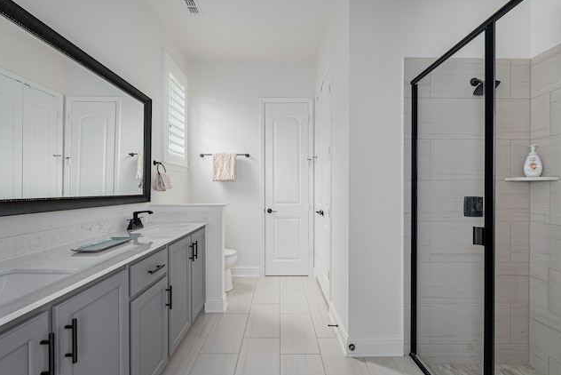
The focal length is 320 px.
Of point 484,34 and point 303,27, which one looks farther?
point 303,27

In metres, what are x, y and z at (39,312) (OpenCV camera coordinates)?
(-0.72, 0.37, 0.94)

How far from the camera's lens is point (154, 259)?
1.77m

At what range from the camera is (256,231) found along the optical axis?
4.13 metres

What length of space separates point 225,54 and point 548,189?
11.7 ft

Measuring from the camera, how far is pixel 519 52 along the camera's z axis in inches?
55.9

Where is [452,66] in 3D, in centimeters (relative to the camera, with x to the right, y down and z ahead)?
(99, -70, 184)

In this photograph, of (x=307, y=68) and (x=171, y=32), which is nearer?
(x=171, y=32)

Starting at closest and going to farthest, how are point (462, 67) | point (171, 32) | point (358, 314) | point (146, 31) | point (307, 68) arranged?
1. point (462, 67)
2. point (358, 314)
3. point (146, 31)
4. point (171, 32)
5. point (307, 68)

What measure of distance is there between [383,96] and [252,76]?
2.36 metres

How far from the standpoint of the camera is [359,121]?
86.3 inches

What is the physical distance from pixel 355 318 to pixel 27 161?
2095 mm

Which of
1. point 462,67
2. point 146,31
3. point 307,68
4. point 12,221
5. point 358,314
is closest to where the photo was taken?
point 12,221

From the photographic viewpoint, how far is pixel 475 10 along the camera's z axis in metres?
2.20

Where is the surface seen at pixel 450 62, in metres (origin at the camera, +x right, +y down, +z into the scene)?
(0.99, -0.72, 1.85)

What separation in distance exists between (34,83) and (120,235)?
1076mm

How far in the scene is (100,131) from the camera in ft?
6.57

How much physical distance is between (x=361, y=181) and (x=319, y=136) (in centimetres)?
167

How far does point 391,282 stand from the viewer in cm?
220

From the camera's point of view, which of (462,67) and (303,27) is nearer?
(462,67)

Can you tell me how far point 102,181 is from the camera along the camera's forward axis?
2.06 meters

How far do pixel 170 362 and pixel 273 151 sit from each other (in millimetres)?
2656

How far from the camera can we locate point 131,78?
2532mm
